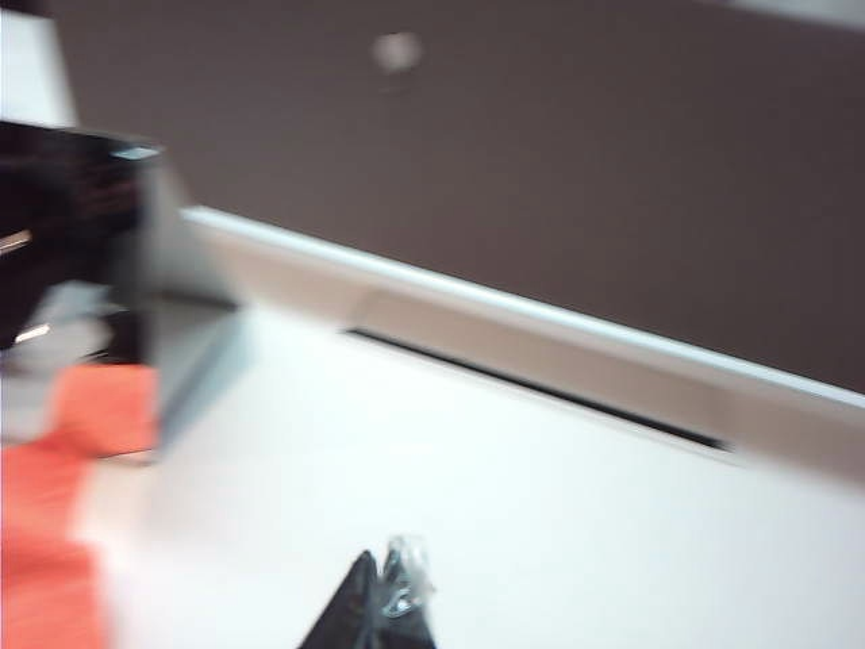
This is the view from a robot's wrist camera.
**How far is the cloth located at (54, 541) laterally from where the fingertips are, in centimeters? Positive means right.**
-21.3

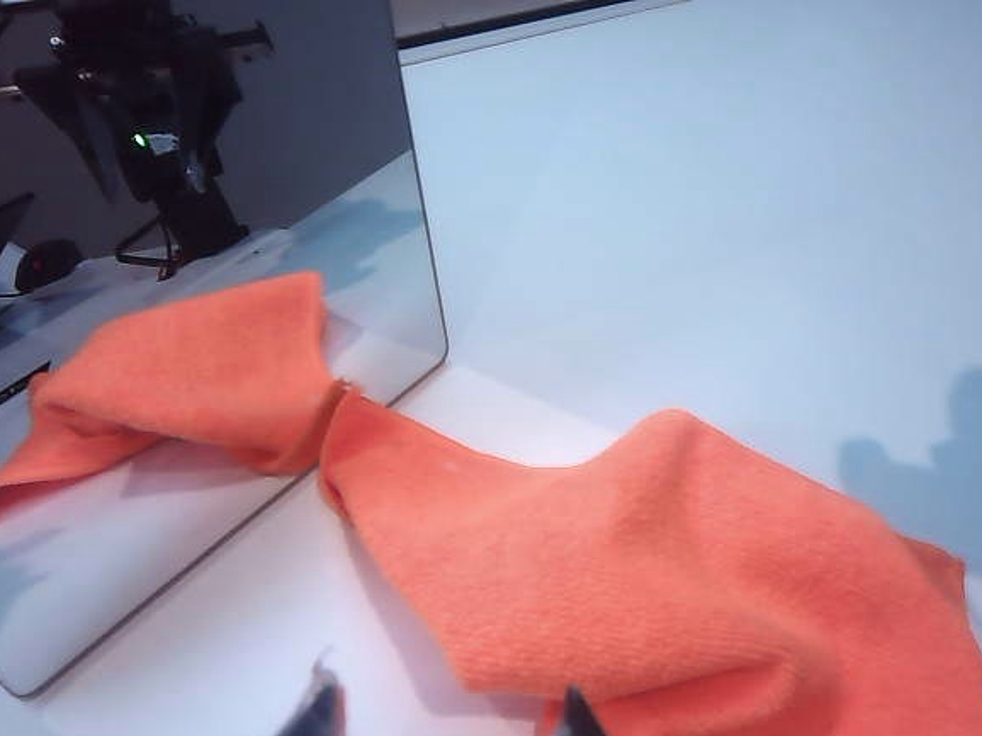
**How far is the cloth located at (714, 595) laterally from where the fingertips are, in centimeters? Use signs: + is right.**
+6.8

